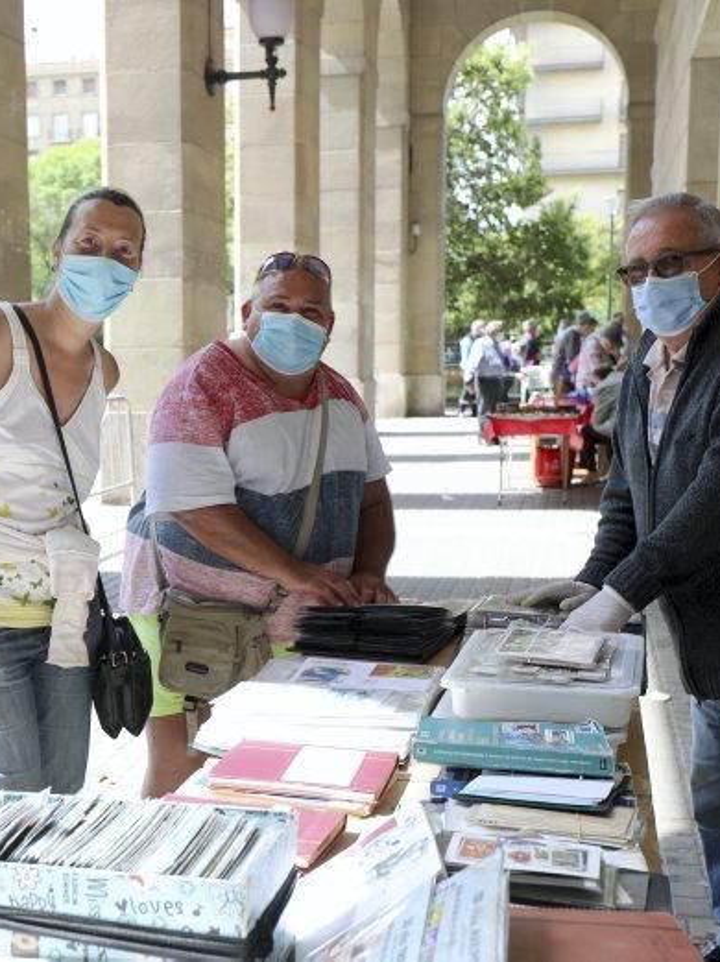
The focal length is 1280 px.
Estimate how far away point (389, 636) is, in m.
2.949
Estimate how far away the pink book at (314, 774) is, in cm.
213.1
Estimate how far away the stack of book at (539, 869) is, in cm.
171.7
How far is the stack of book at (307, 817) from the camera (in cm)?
195.8
